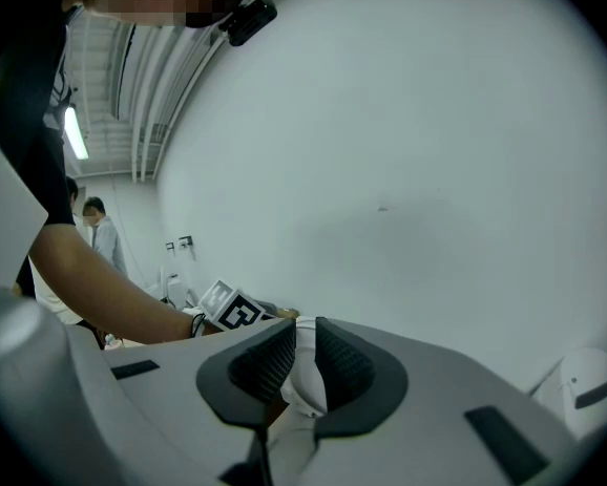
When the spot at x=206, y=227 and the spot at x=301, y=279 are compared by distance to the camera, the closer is the spot at x=301, y=279.
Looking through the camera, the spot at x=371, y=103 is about 355 millimeters away.
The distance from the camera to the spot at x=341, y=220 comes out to 493 millimeters.
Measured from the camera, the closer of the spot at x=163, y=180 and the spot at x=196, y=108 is the spot at x=196, y=108.
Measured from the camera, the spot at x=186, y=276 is 1909 millimeters away.
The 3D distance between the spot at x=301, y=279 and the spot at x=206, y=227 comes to 960 millimeters.
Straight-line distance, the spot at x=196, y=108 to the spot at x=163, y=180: 1728 millimeters.
